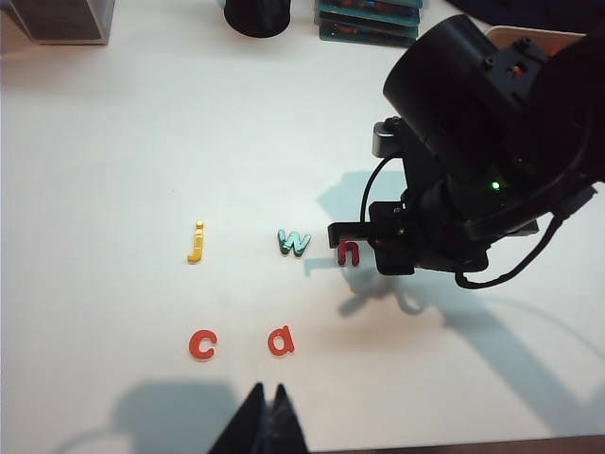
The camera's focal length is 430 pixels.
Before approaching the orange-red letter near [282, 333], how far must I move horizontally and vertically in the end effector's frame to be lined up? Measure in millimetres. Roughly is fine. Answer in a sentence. In the tool frame, pointing the fingers straight at the orange-red letter near [282, 333] calls for a shift of 18 mm to the left and 187 mm down.
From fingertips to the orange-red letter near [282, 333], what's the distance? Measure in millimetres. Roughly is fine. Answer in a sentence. Measured at the fingertips, my distance to the orange-red letter near [282, 333] is 292 mm.
